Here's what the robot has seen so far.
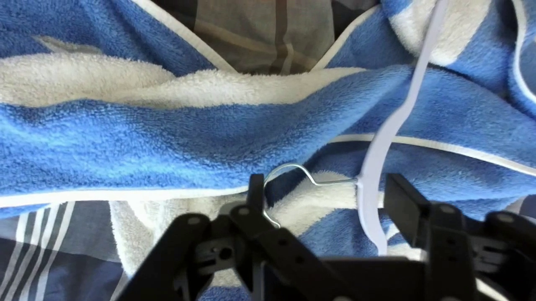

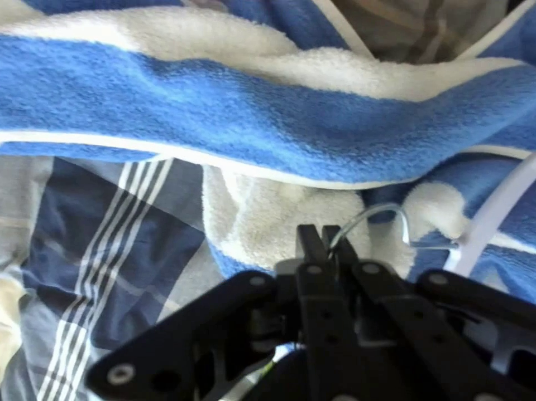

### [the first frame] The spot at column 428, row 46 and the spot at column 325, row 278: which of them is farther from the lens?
spot at column 428, row 46

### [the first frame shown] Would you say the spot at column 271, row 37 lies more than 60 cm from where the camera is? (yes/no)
No.

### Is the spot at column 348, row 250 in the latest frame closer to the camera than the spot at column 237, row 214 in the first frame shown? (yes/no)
No.

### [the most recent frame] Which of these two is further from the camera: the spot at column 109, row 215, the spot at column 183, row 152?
spot at column 109, row 215

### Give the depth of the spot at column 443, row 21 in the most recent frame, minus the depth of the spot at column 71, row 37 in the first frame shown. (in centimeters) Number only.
6.4

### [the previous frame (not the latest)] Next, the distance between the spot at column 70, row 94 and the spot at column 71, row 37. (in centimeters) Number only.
5.5

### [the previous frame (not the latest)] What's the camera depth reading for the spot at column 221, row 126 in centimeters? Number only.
20.6

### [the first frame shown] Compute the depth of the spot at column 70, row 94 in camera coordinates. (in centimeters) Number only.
18.8

